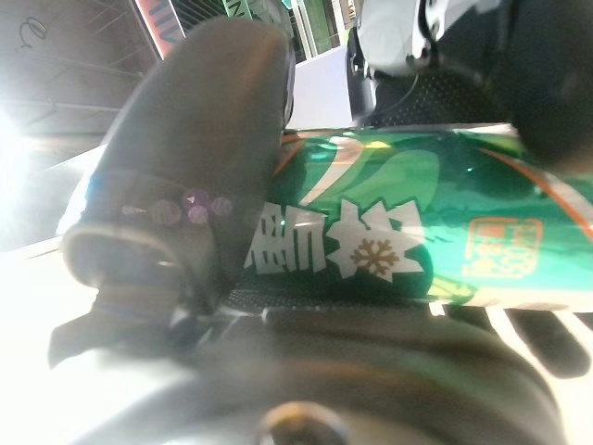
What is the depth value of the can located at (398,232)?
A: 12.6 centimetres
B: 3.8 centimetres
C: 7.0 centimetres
C
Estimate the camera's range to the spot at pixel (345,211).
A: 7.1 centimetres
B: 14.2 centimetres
A
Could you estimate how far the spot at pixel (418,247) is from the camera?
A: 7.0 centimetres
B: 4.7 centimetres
A
